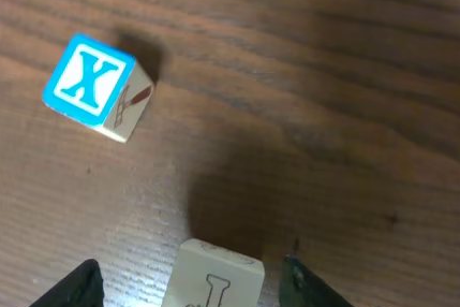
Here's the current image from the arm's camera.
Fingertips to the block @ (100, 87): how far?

0.080 meters from the fingertips.

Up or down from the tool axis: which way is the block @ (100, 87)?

Move up.

